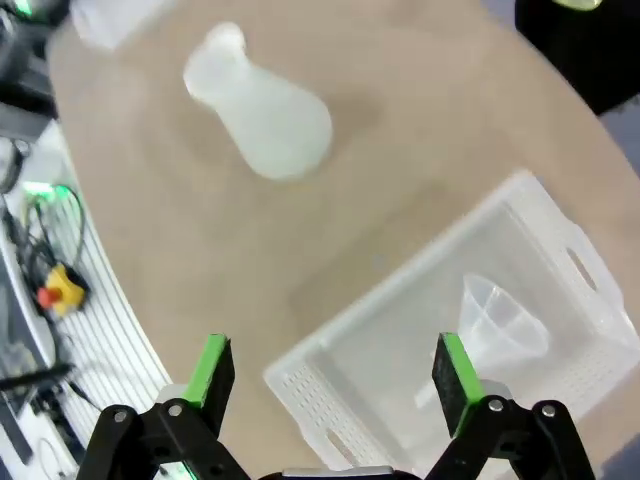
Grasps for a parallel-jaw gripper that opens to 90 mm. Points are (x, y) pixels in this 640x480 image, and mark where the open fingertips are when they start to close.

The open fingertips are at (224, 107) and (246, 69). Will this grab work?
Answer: No

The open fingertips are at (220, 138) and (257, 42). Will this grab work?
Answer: Yes

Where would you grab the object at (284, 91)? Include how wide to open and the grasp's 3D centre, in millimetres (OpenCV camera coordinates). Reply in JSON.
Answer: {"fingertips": [[214, 128], [256, 51]], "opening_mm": 70, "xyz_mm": [-68, -121, 254]}

